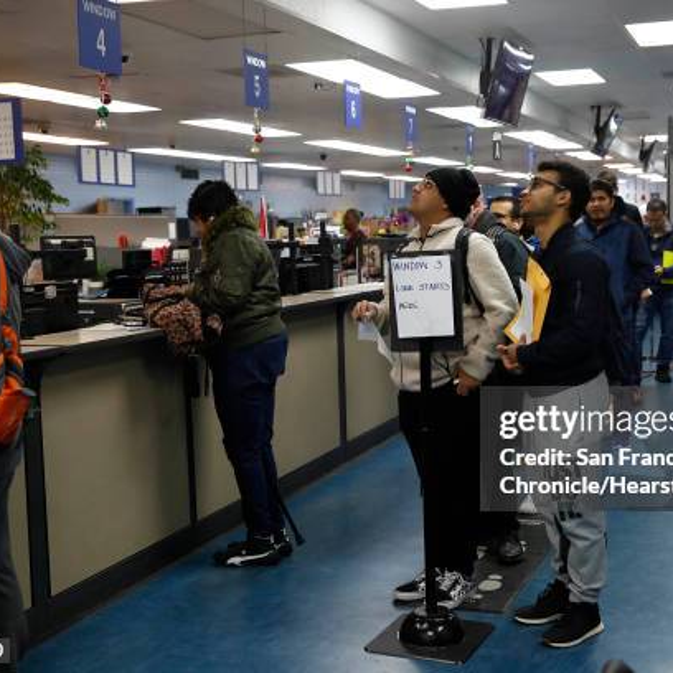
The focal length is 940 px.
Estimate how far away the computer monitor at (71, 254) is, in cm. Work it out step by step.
Edges: (39, 256), (96, 256)
True size: about 37.2 cm
Apparent size = 96 - 39 = 57 px
Distance = focal length * true size / apparent size = 940 * 37.2 / 57 = 613.5 cm
